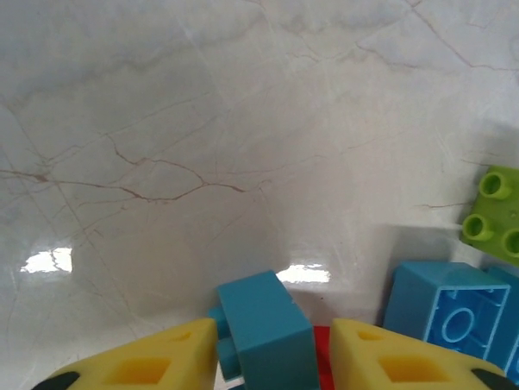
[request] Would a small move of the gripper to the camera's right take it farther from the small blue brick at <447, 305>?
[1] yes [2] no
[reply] [2]
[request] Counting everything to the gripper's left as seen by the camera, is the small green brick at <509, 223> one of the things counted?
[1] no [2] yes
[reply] [1]
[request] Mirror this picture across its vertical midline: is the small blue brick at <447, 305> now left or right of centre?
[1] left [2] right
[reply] [1]
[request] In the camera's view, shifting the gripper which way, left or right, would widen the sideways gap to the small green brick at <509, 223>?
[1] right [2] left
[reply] [2]
